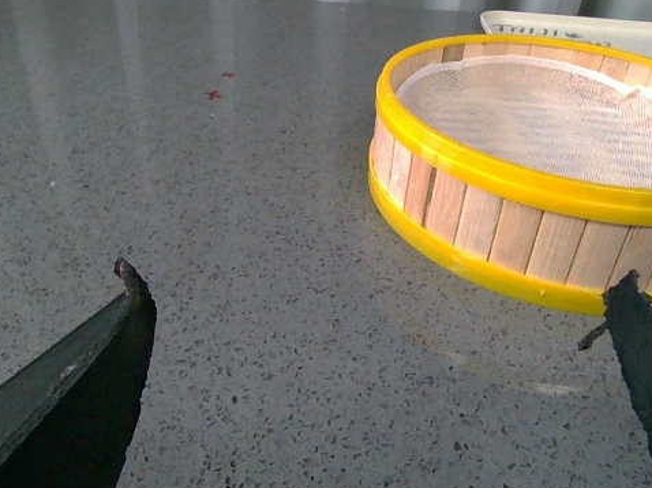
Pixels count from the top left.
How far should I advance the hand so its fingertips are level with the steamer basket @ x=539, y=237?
11.9 centimetres
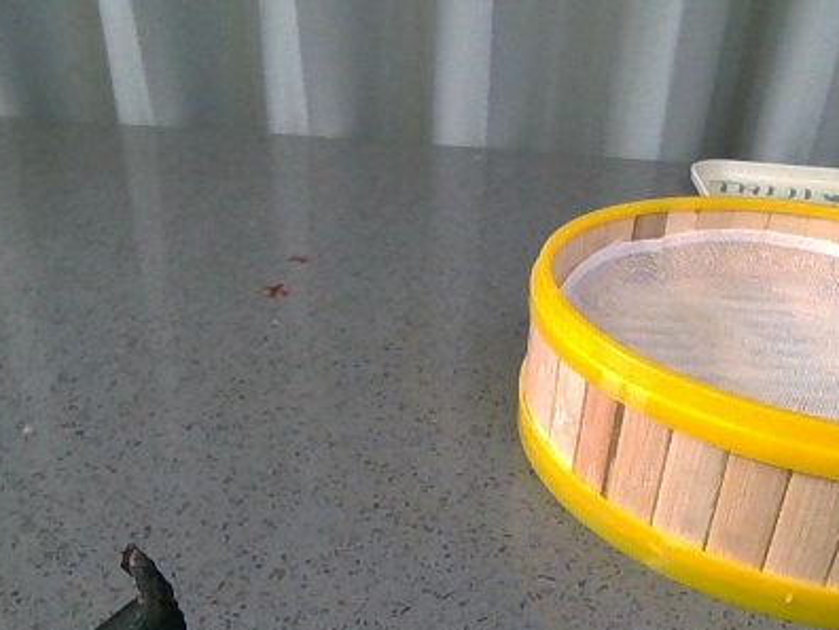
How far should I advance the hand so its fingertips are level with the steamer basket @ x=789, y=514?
11.8 centimetres
